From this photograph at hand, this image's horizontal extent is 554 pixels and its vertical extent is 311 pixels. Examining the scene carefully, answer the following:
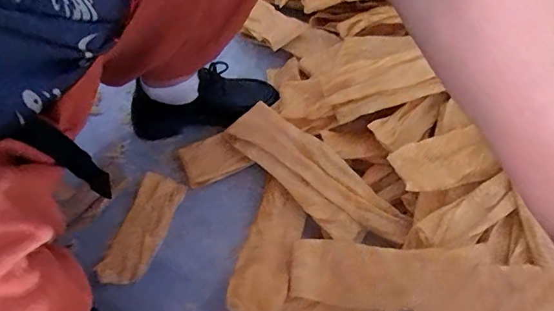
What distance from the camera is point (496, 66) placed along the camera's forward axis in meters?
0.23

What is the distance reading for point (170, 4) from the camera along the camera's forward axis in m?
0.50

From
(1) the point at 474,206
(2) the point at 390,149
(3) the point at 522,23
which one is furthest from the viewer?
(2) the point at 390,149

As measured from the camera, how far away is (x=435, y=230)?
0.53 meters

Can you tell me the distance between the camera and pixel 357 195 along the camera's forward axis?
601 millimetres

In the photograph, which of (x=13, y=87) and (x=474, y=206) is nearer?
(x=13, y=87)

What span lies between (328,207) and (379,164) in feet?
0.36

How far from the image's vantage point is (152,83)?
2.099 ft

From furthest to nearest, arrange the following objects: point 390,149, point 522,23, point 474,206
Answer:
point 390,149, point 474,206, point 522,23

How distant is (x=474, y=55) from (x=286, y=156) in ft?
1.37

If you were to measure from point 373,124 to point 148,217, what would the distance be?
0.36 meters

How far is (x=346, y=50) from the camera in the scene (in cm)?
72.6

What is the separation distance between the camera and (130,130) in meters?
0.75

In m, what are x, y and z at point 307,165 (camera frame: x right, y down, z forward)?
(0.046, 0.015, 0.630)

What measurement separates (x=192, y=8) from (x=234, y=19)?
2.22 inches

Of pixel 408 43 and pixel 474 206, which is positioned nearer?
pixel 474 206

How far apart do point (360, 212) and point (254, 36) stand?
42.5cm

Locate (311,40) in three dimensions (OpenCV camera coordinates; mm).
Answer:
(65, -217, 788)

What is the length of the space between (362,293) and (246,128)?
302 millimetres

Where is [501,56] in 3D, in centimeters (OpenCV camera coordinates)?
(12.3, -5.4, 23.0)

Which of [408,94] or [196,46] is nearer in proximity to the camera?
[196,46]

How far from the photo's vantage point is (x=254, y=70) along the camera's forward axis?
85.3cm

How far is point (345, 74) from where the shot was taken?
0.67 meters
